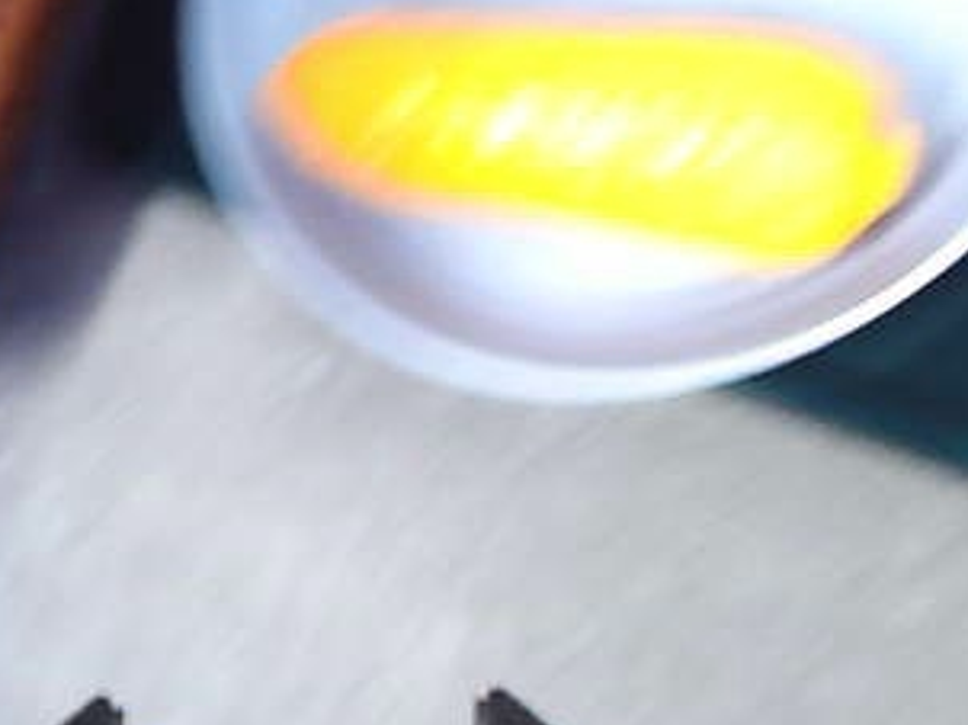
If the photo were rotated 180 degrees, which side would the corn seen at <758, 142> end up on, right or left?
left
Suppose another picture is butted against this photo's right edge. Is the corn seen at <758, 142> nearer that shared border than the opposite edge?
yes
